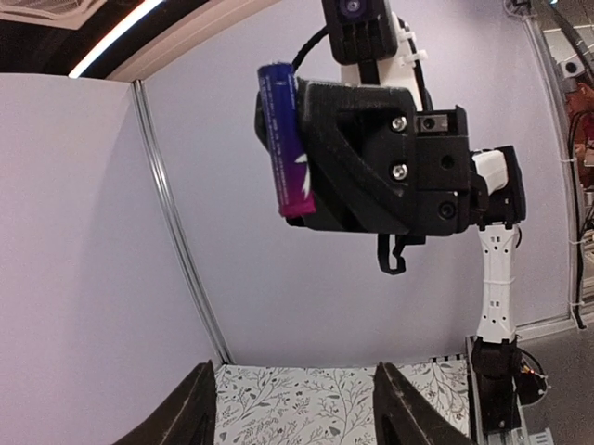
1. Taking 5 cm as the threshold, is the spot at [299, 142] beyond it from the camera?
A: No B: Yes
B
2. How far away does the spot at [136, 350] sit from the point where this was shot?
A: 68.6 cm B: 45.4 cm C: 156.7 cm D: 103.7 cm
A
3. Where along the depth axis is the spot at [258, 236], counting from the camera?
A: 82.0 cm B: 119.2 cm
A
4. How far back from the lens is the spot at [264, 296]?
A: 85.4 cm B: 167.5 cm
A
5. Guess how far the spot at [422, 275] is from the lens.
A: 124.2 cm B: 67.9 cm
B
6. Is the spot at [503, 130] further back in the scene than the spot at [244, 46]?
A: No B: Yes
A
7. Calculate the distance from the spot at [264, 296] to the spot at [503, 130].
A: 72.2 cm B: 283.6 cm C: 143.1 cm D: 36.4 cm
A
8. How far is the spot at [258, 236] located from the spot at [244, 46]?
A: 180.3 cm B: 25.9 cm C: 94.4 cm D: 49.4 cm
D
